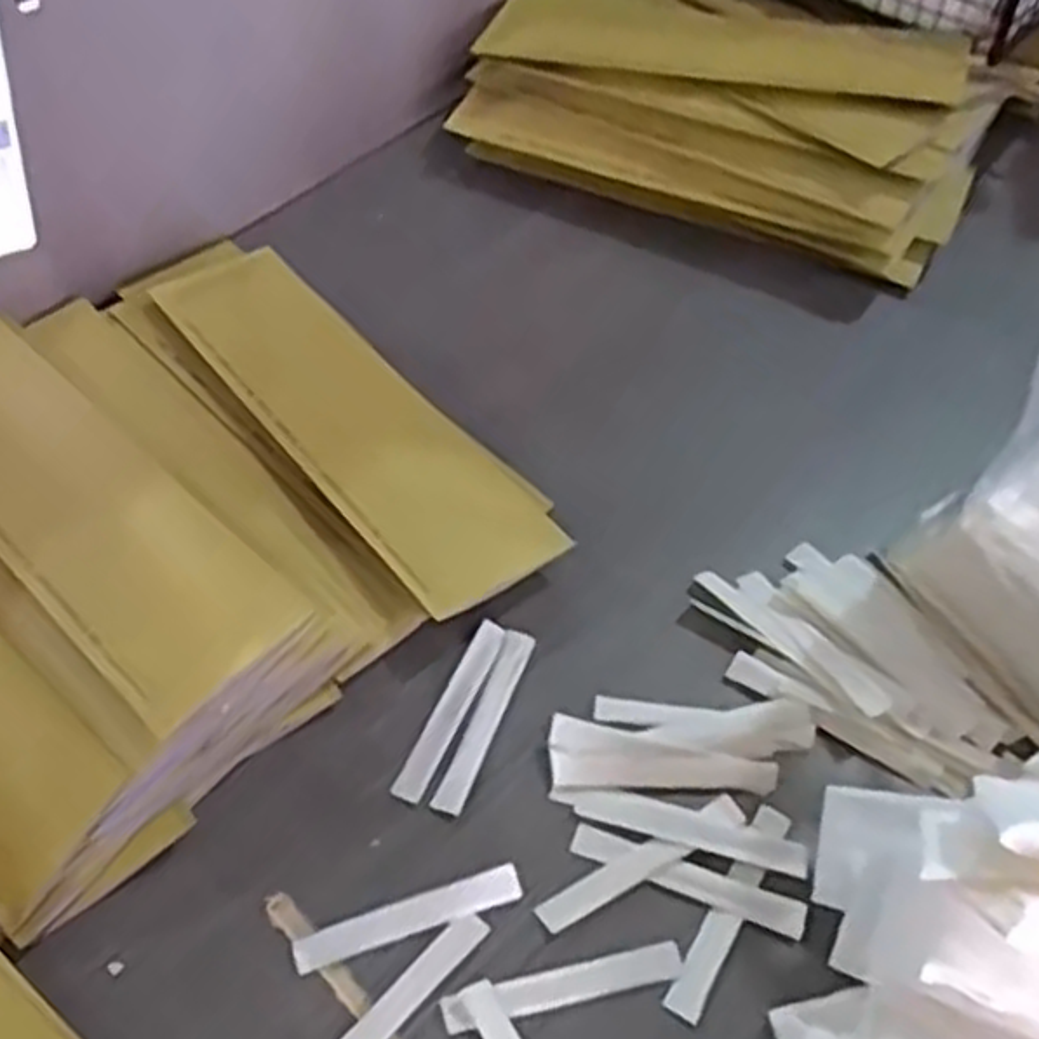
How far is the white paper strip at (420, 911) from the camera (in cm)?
44.1
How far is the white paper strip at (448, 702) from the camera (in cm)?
49.4
